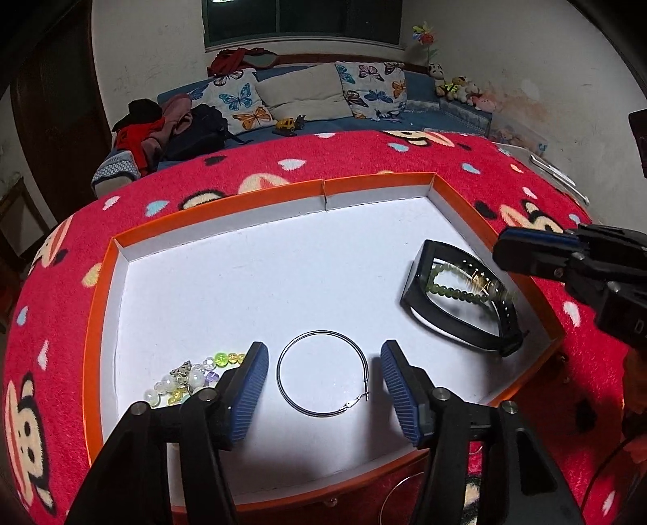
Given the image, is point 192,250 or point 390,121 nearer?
point 192,250

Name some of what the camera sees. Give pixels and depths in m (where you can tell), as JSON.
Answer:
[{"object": "orange-rimmed white tray", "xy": [324, 189], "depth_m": 0.192}, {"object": "green bead bracelet", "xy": [457, 288]}, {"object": "beaded bracelet", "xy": [190, 380]}, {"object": "silver hoop earring", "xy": [322, 372]}]

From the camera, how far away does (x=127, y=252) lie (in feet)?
0.530

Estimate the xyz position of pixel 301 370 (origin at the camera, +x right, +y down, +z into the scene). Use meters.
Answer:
(-0.012, 0.048, 0.129)

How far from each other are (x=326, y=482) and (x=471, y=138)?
1.949ft

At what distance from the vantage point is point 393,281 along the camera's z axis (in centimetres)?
16.6

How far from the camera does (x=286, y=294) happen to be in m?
0.157

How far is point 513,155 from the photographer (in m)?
0.408

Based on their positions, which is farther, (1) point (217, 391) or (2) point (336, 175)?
(2) point (336, 175)

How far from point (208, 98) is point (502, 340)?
165.4 cm

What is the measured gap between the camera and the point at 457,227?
203mm

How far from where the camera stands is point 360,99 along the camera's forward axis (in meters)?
1.373

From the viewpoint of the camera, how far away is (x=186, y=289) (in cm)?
15.7

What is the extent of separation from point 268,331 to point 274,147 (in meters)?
0.268

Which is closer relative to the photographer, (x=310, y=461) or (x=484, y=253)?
(x=310, y=461)

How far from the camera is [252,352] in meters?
0.109

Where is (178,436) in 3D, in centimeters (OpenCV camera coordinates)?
(-4.9, 5.2, 6.0)

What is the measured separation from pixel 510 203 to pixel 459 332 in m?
0.247
